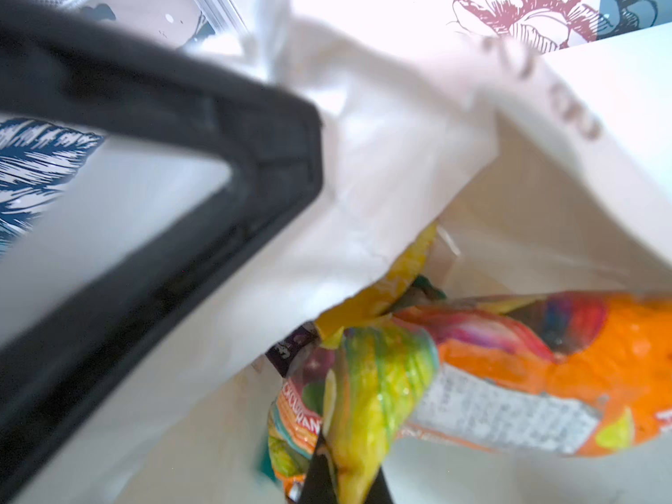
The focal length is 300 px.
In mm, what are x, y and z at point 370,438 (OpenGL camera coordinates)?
(7, -37, -64)

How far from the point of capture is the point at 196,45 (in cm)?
54.1

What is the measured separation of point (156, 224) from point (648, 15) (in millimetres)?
557

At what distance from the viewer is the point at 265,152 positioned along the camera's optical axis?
0.046m

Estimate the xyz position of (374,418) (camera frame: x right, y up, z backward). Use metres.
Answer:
(0.008, -0.034, -0.065)

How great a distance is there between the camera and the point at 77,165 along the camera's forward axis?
433 millimetres

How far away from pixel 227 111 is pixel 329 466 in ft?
0.230

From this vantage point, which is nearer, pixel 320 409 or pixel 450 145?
pixel 450 145

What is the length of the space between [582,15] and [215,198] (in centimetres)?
53.1

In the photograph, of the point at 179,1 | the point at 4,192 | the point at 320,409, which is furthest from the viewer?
the point at 179,1

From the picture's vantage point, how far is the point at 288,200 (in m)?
0.051

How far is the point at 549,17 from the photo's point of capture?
14.86 inches

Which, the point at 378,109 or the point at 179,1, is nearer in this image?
the point at 378,109

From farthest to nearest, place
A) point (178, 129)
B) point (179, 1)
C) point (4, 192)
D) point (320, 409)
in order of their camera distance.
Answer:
point (179, 1) → point (4, 192) → point (320, 409) → point (178, 129)

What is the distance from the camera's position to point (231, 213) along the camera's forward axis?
0.047m

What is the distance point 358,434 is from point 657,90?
1.416 ft

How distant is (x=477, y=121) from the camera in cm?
4.6

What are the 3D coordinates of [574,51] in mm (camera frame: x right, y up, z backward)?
(308, 242, -370)

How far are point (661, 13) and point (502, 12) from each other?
6.73 inches

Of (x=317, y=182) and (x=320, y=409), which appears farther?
(x=320, y=409)

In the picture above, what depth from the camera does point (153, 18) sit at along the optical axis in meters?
0.486

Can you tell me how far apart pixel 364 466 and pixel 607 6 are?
0.538 m

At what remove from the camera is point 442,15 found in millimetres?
428
